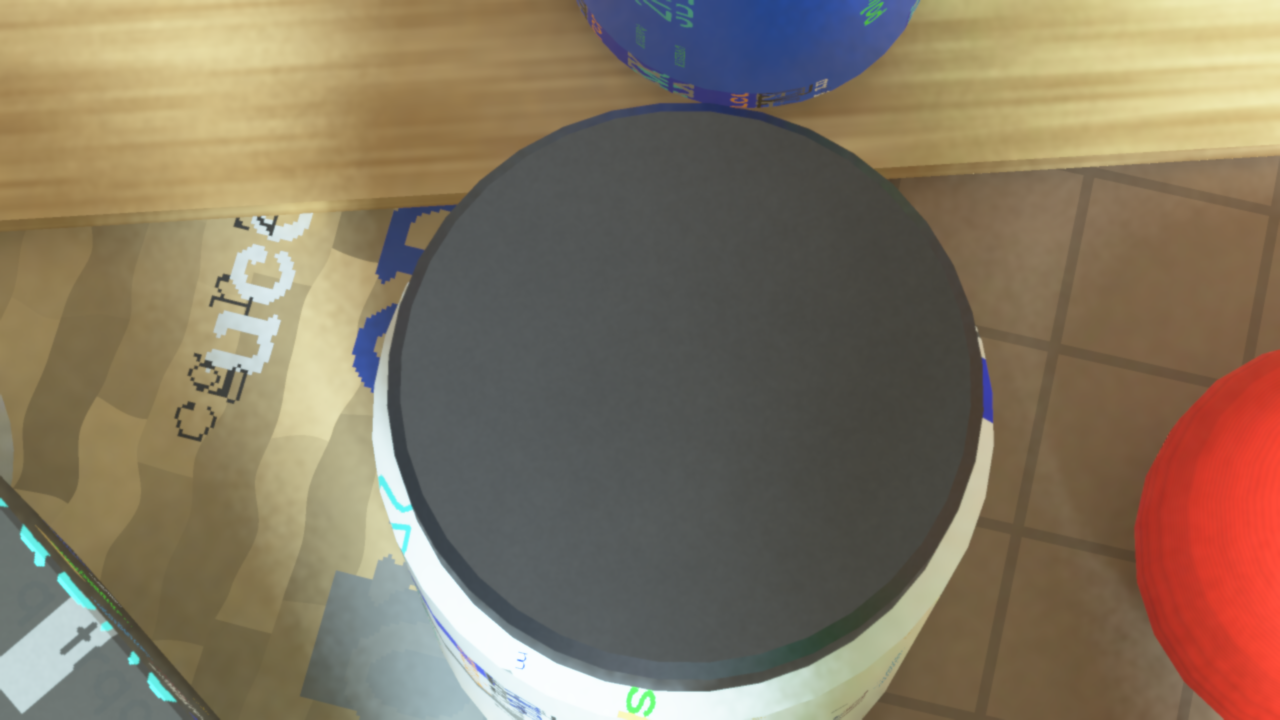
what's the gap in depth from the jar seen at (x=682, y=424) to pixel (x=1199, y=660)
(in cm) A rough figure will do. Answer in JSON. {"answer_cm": 7}
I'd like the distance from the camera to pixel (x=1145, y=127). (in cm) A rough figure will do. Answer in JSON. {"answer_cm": 51}
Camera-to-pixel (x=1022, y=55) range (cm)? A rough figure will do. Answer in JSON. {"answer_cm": 51}
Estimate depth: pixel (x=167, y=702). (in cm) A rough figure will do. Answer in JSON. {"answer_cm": 33}
